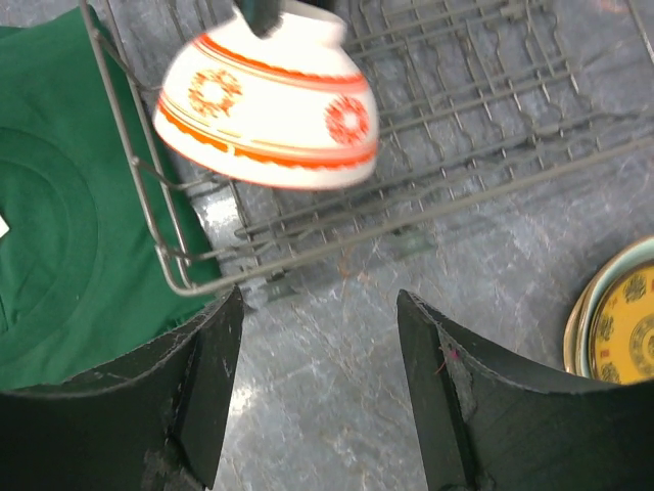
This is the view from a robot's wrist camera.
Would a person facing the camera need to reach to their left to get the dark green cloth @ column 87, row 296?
No.
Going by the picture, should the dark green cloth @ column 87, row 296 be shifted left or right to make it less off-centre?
Right.
